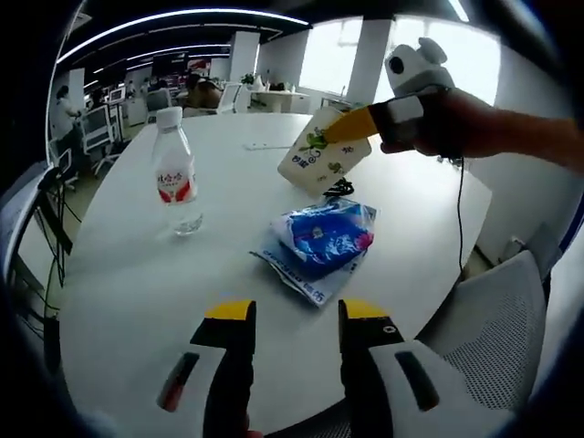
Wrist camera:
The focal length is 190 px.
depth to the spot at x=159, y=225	24.9 cm
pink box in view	nope
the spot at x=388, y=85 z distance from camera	221.8 cm
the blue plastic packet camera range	24.9 cm
